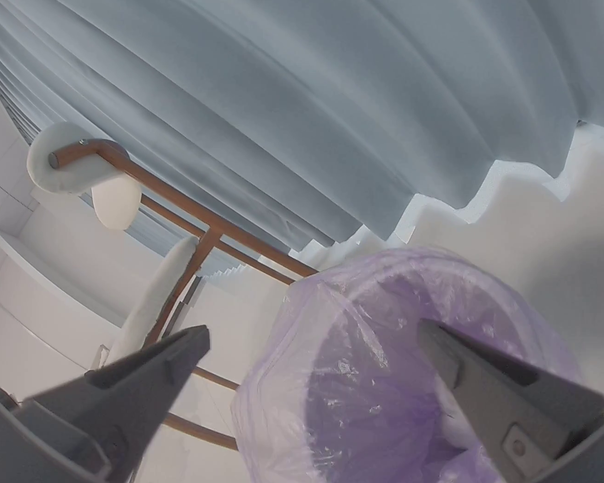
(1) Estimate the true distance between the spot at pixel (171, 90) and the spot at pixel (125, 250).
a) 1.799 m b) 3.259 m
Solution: b)
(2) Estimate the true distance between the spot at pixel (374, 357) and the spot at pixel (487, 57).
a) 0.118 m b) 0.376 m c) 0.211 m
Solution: b)
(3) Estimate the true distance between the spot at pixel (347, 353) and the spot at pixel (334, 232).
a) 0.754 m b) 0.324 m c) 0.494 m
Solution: c)
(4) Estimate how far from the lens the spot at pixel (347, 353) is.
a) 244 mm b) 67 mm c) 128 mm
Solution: a)
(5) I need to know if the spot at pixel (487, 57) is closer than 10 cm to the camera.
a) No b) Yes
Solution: a)
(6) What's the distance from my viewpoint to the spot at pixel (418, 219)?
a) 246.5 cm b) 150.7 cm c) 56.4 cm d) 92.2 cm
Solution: c)
